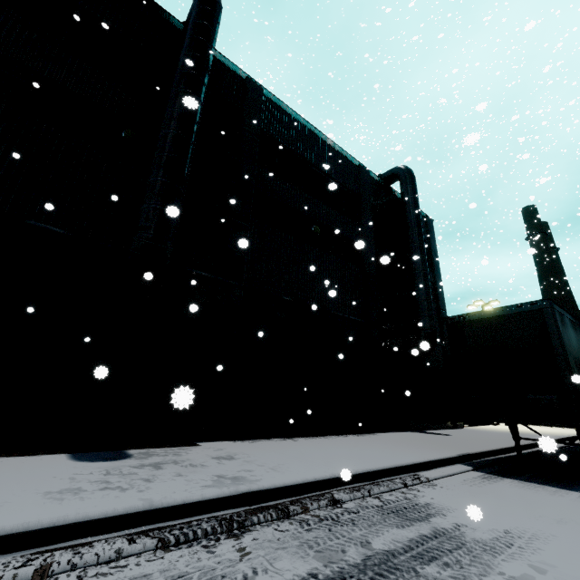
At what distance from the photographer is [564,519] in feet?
14.0

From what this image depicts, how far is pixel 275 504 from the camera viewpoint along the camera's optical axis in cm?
413

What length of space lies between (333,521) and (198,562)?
187cm

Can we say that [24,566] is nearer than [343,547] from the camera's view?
Yes

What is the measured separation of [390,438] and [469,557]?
28.7ft

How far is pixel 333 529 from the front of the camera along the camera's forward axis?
141 inches

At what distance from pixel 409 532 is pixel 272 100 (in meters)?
16.4

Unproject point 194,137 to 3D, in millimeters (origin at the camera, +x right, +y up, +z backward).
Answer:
(-2844, 4542, -8625)

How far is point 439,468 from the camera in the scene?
7078 mm

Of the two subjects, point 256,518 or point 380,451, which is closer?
point 256,518

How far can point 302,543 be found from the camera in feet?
10.5

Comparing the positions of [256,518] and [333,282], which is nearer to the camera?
[256,518]

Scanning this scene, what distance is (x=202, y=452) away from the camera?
6.61 m

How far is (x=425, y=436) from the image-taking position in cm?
1232

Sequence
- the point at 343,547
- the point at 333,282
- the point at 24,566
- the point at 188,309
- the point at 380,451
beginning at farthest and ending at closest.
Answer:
the point at 333,282 → the point at 188,309 → the point at 380,451 → the point at 343,547 → the point at 24,566

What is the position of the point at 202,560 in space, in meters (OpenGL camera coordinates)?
(-0.84, -2.59, -2.77)

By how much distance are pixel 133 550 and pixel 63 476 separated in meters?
2.42

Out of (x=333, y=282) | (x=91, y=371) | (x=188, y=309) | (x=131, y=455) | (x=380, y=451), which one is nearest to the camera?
(x=131, y=455)

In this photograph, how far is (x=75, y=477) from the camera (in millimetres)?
4316

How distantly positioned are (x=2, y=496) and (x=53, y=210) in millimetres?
6535

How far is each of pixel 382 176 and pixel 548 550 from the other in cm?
1994

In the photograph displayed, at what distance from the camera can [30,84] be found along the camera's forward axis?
307 inches

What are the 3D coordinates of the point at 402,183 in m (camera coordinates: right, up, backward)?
(7.11, 6.71, -18.28)
